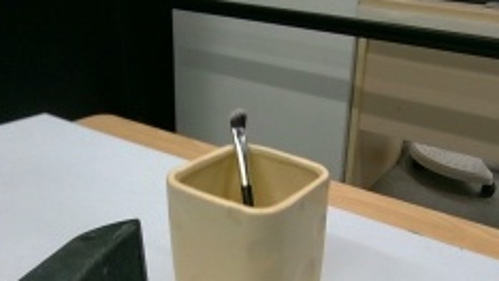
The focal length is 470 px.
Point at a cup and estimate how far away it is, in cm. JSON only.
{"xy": [246, 248], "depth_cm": 25.4}
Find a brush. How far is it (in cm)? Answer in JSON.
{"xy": [237, 118], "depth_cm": 31.9}
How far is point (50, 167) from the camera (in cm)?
52.1
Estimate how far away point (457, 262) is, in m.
0.407
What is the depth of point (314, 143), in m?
1.673
